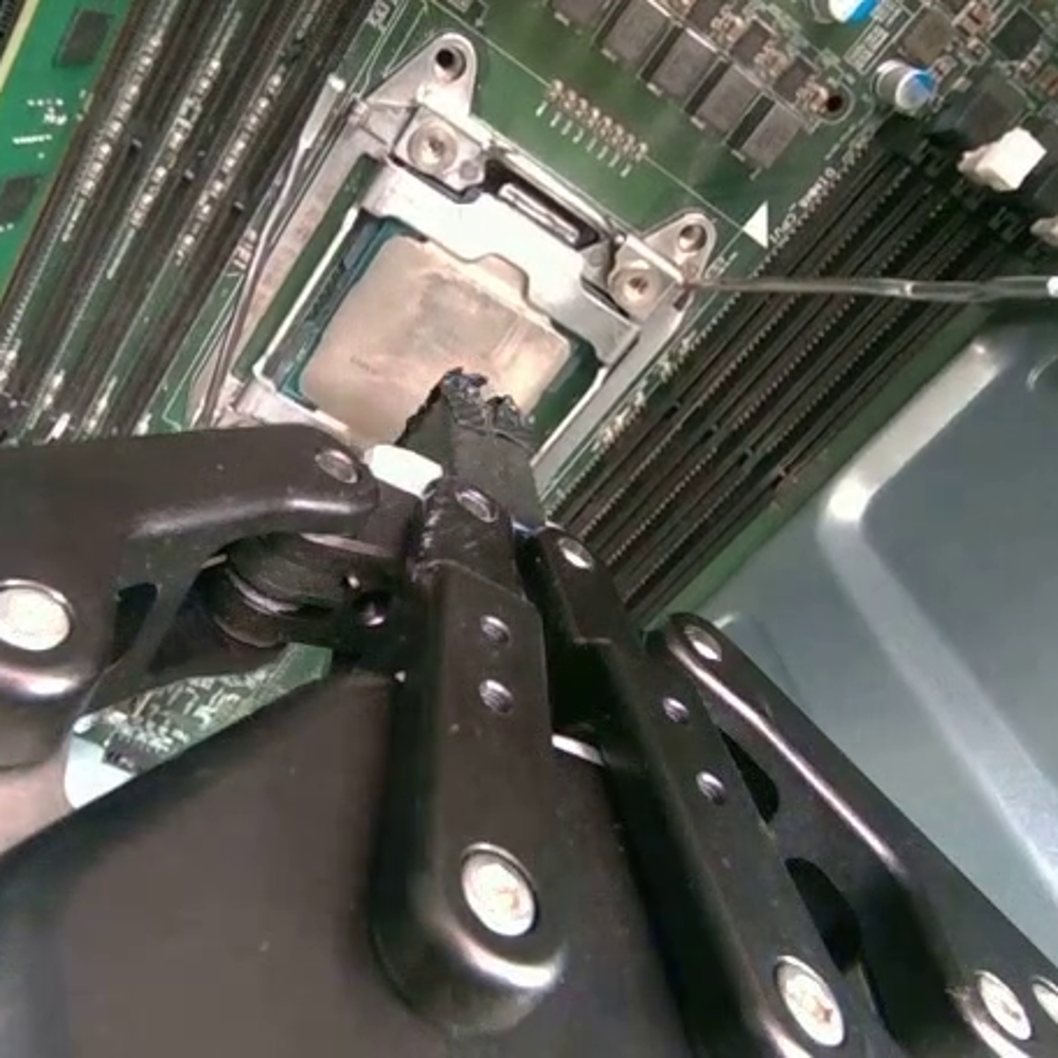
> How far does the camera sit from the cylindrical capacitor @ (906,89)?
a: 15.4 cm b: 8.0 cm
a
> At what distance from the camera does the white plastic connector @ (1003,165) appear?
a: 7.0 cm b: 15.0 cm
b
